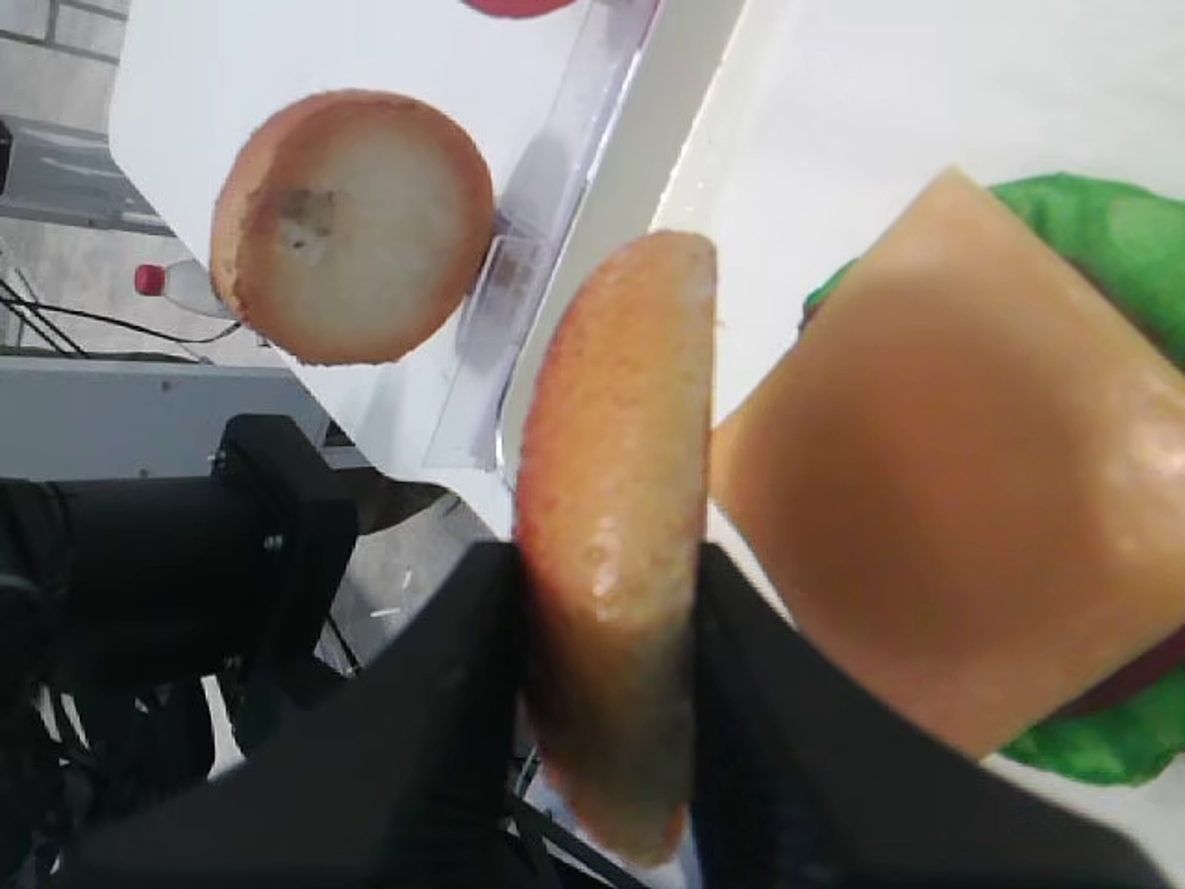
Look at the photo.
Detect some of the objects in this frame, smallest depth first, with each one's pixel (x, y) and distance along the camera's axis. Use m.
- orange cheese slice: [963, 482], 0.161 m
- red tomato slice: [1139, 675], 0.168 m
- clear plastic container: [539, 206], 0.320 m
- white tray: [541, 99], 0.330 m
- plastic bottle: [186, 284], 1.027 m

